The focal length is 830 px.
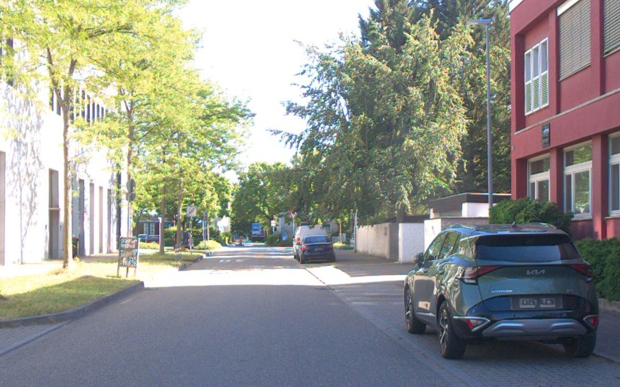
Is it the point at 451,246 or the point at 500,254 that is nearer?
the point at 500,254

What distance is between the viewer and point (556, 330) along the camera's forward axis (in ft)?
32.1

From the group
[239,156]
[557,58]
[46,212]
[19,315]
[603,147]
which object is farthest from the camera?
[239,156]

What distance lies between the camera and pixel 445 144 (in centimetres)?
3922

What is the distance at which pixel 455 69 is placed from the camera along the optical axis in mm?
40286

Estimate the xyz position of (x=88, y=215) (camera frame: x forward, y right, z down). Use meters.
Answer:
(48.96, -13.10, 1.21)

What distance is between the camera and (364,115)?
132 feet

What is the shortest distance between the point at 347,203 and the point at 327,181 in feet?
16.4

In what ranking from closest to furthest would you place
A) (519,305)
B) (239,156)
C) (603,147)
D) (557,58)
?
1. (519,305)
2. (603,147)
3. (557,58)
4. (239,156)

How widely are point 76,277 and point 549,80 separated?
14.6 meters

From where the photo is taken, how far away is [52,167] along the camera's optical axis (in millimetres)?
40492

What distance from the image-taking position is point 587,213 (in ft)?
71.8

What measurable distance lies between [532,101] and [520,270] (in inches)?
658

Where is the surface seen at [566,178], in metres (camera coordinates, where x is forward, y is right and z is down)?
(23.32, 7.12, -0.38)

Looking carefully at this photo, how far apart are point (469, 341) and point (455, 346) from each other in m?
0.18

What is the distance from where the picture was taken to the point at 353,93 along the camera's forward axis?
40470 millimetres

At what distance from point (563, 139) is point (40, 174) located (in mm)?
24767

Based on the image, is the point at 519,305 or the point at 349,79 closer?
the point at 519,305

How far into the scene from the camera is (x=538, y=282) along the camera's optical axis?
9.83 meters

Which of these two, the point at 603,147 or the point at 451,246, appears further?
the point at 603,147

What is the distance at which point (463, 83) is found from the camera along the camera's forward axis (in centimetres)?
4043

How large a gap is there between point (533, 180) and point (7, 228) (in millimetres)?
20372

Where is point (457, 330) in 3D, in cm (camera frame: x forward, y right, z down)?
(1016, 180, 160)
